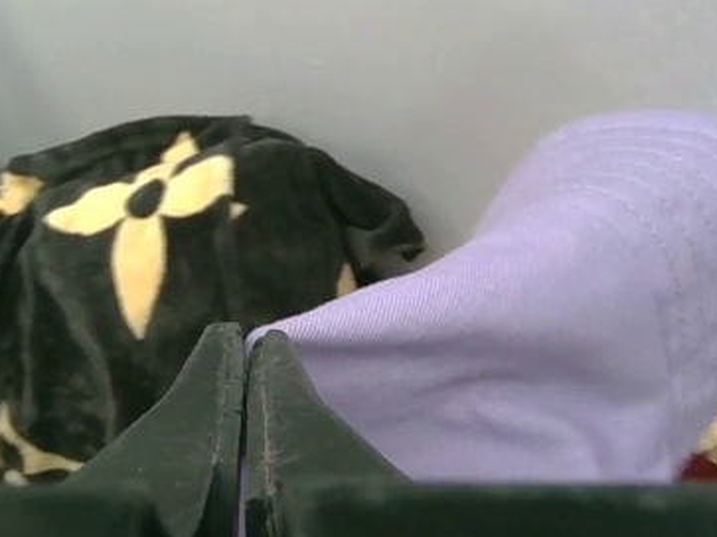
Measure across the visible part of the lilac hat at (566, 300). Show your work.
Real size: about 7.1 cm
Opposite edges: (496, 198), (680, 465)
Apparent size = sqrt((680 - 496)^2 + (465 - 198)^2) = 324 px
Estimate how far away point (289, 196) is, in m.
0.590
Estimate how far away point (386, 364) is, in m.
0.154
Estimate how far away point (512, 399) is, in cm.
16.6
